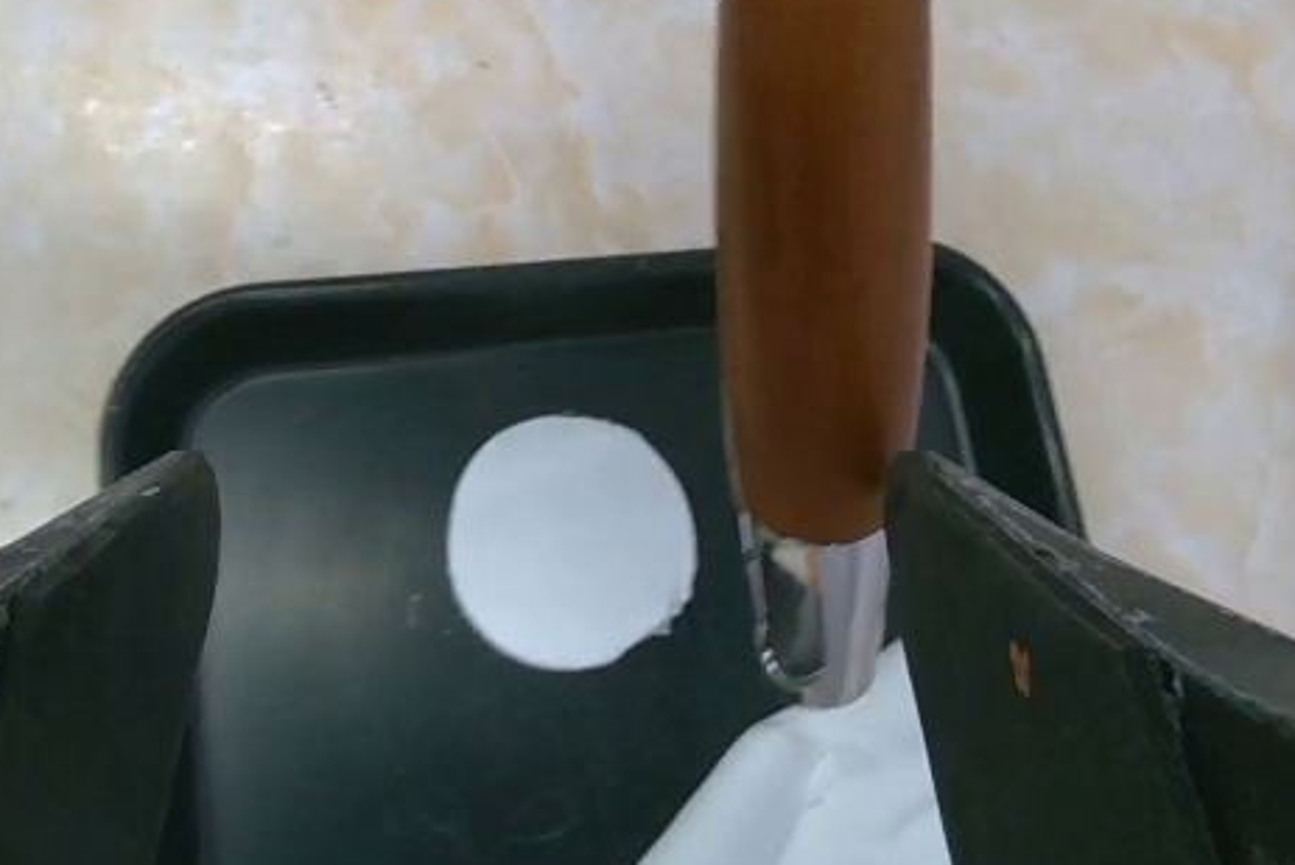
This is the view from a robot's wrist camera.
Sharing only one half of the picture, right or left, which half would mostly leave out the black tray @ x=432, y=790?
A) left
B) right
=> B
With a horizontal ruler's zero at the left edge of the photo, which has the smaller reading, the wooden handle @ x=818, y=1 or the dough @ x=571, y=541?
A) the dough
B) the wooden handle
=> A
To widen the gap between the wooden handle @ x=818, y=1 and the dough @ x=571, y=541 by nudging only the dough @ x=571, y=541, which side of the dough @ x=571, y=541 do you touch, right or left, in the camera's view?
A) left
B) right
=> B
